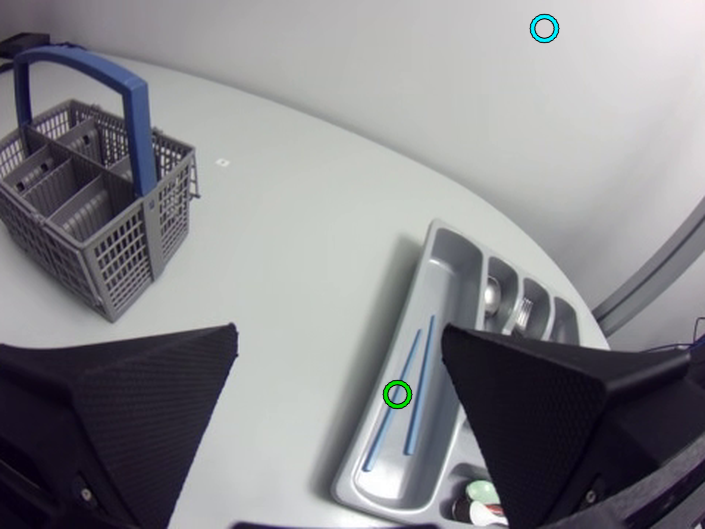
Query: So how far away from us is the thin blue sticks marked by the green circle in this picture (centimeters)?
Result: 31.8 cm
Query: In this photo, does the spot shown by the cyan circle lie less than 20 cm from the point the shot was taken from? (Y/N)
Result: N
